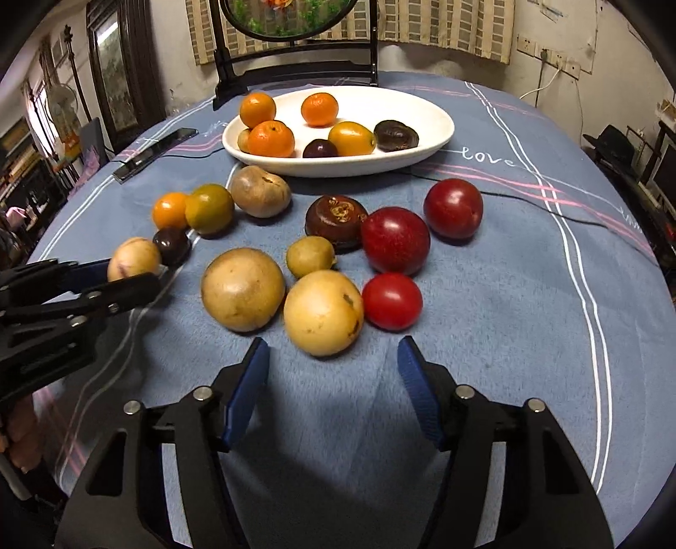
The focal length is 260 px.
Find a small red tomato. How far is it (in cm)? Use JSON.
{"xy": [393, 300], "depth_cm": 11.6}
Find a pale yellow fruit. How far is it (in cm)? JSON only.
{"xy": [325, 305], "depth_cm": 10.3}
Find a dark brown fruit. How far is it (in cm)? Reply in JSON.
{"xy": [320, 147], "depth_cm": 18.8}
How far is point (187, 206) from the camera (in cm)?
16.6
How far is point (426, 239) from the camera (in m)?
0.132
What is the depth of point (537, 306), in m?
0.126
